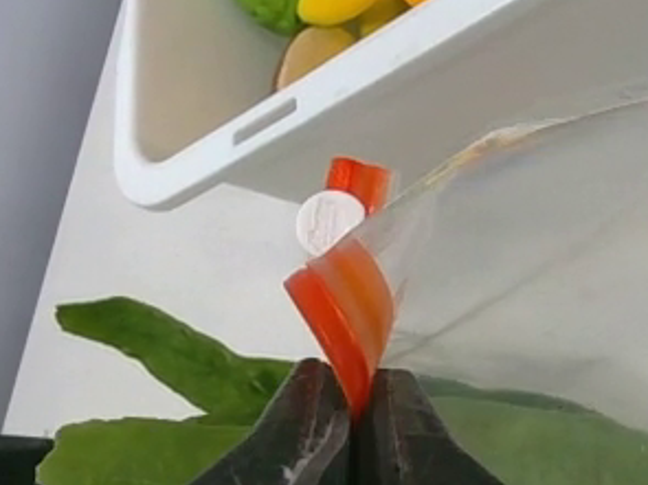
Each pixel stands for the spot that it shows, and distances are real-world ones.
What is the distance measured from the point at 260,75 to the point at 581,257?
0.239 meters

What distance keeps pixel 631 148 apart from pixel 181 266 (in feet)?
1.164

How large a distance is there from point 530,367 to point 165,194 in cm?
17.9

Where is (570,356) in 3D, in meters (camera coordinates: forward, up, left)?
(0.368, -0.045, -0.097)

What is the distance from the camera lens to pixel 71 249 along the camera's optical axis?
30.68 inches

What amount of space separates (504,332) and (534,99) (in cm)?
10.8

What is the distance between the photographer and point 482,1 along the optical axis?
32.6cm

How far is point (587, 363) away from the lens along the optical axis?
36.4 cm

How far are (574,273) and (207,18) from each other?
0.264 meters

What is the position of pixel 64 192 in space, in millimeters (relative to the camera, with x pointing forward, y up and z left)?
(832, 43, 223)

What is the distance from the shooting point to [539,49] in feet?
1.236

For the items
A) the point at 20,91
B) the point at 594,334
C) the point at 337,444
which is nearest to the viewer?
the point at 337,444

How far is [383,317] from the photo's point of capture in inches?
5.03

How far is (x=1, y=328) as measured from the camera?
2.626 feet

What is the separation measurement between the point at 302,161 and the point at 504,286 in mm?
108

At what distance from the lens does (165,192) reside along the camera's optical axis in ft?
1.420

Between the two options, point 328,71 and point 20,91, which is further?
point 20,91

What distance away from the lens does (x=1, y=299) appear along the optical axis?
0.800m

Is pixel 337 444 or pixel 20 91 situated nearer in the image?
pixel 337 444

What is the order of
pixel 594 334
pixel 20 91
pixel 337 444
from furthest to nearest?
1. pixel 20 91
2. pixel 594 334
3. pixel 337 444

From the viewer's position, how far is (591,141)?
40.8 centimetres

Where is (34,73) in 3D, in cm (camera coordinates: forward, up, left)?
(81.2, 14.2, 24.2)
